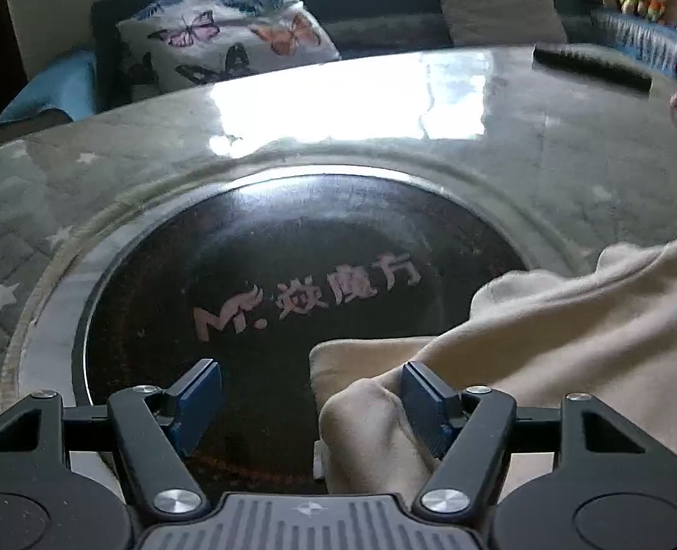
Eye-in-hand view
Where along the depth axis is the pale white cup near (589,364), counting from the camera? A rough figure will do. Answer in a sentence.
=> I can't answer that: there isn't a pale white cup in the photo.
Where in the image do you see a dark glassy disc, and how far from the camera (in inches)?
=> (284,269), 9 inches
